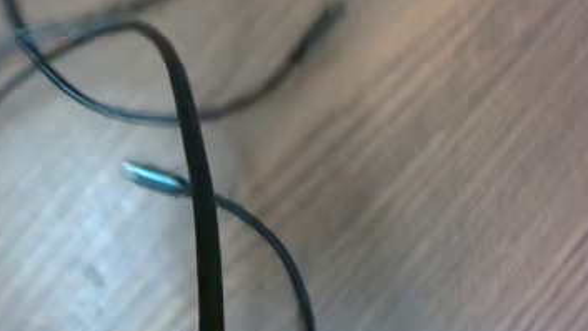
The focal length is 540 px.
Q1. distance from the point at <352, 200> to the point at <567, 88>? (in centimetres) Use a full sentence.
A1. The 3D distance between the point at <352, 200> and the point at <567, 88> comes to 13.6 centimetres.

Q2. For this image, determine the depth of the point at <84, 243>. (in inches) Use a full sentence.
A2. The distance between the lens and the point at <84, 243> is 10.5 inches.

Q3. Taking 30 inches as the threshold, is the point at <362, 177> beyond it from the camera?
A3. No

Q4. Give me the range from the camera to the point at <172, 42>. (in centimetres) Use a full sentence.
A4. Relative to the camera, the point at <172, 42> sits at a depth of 27.8 centimetres.

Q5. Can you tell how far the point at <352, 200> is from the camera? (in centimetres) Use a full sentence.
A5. Relative to the camera, the point at <352, 200> sits at a depth of 29.4 centimetres.

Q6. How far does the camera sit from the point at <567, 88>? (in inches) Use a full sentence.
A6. Measured from the camera, the point at <567, 88> is 12.6 inches away.

